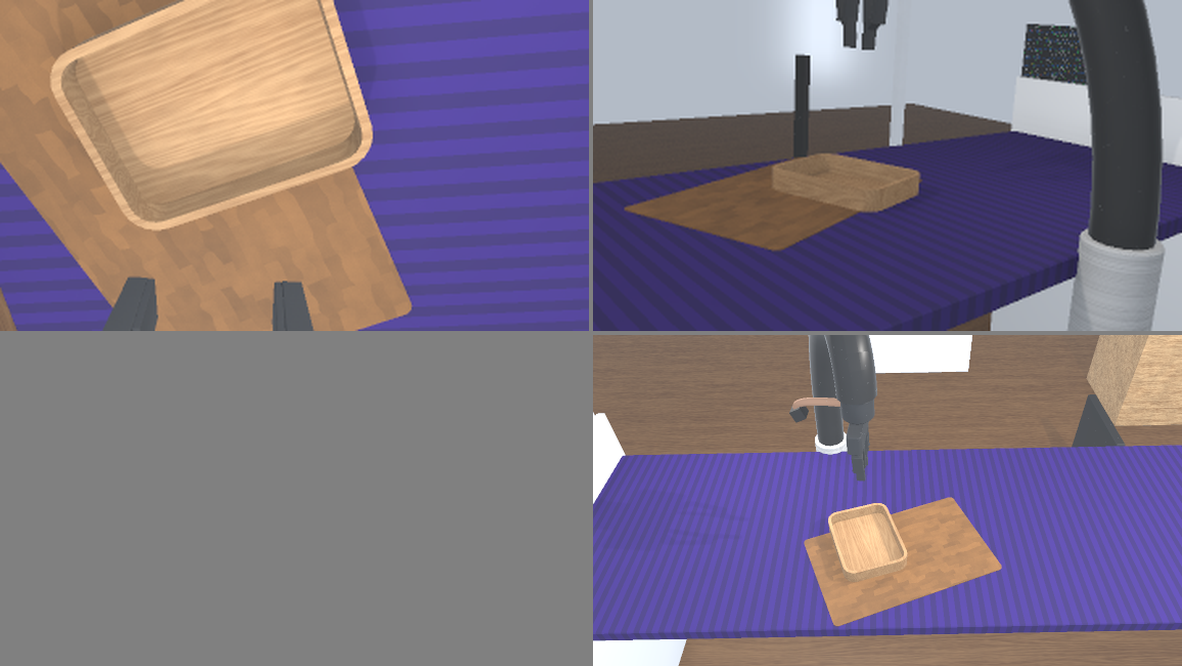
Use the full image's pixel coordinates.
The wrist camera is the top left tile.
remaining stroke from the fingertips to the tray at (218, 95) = 19.8cm
